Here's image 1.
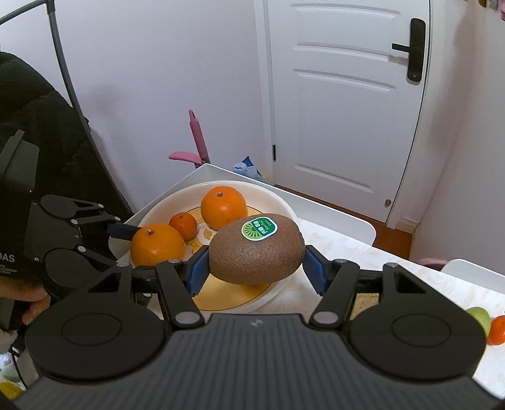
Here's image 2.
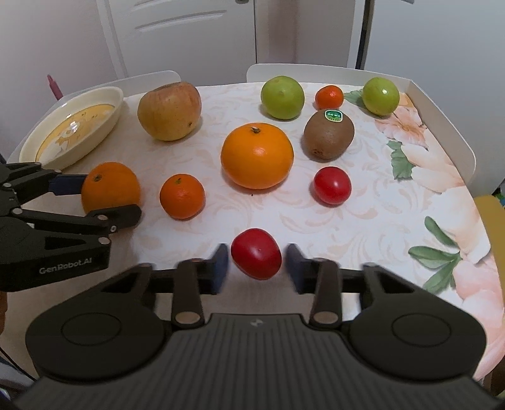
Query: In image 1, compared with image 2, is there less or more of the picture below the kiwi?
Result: Less.
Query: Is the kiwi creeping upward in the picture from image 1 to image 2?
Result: Yes.
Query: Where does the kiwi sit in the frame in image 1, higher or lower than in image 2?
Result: Lower.
